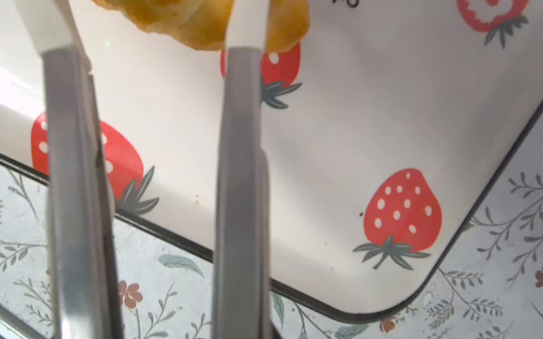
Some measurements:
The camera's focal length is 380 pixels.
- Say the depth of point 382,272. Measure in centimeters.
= 28.4
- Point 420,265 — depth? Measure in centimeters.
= 27.8
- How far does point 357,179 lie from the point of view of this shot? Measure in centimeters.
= 25.7
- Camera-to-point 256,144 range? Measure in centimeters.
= 6.4
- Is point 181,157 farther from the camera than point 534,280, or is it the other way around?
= point 534,280
